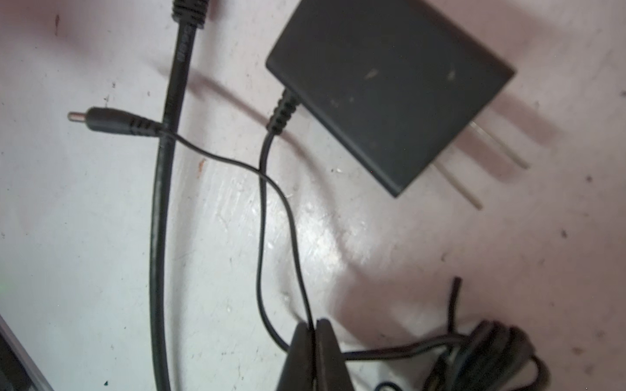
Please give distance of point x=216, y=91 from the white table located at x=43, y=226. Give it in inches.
Straight line: 6.7 inches.
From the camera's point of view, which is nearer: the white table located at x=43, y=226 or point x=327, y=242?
The closer one is point x=327, y=242.
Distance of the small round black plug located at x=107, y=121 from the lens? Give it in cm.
Approximately 11.4 centimetres.
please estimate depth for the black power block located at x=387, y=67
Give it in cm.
6.5 centimetres or so.
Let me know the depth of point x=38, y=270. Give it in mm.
Point x=38, y=270 sits about 206 millimetres away.
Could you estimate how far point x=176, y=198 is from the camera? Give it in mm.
Roughly 135 millimetres.
